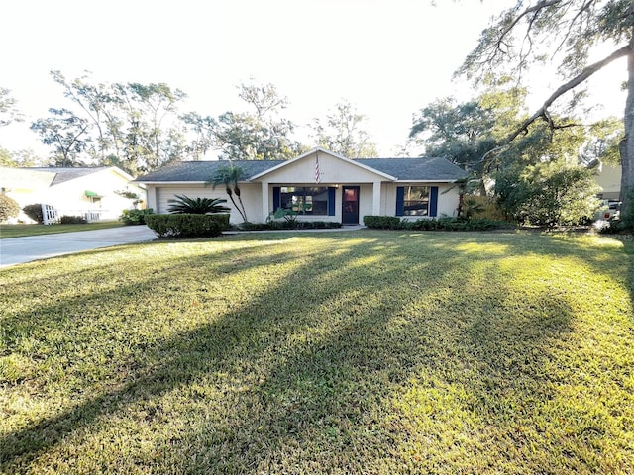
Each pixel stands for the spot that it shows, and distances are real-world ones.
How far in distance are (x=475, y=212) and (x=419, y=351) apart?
12.2 meters

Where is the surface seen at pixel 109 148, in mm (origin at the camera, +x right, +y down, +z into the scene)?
(-26591, -11360, 33344)

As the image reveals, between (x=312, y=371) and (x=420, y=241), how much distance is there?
6178 millimetres

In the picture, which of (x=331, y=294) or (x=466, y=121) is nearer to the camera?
(x=331, y=294)

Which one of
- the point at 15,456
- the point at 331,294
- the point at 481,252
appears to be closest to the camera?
the point at 15,456

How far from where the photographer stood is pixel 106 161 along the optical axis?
33.7 meters

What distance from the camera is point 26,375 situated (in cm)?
219

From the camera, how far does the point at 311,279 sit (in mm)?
4273

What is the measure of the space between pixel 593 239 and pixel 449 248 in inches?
195

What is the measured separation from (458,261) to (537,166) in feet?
31.9

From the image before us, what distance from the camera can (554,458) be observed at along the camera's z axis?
1.52 metres

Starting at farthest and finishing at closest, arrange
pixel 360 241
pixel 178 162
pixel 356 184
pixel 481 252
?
1. pixel 178 162
2. pixel 356 184
3. pixel 360 241
4. pixel 481 252

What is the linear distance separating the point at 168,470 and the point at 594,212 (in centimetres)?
1546

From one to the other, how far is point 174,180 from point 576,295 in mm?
15396

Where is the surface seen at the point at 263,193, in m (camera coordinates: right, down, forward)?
(-2.75, -2.24, 13.25)

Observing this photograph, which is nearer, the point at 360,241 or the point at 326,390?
the point at 326,390

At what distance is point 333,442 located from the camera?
1622mm

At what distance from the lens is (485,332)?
275 centimetres

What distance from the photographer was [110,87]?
3084cm

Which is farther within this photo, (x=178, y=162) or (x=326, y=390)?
(x=178, y=162)

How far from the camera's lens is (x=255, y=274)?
14.7 feet

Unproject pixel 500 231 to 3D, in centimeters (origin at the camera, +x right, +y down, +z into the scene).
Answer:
(719, -25, 1019)

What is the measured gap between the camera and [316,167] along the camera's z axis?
12922 mm
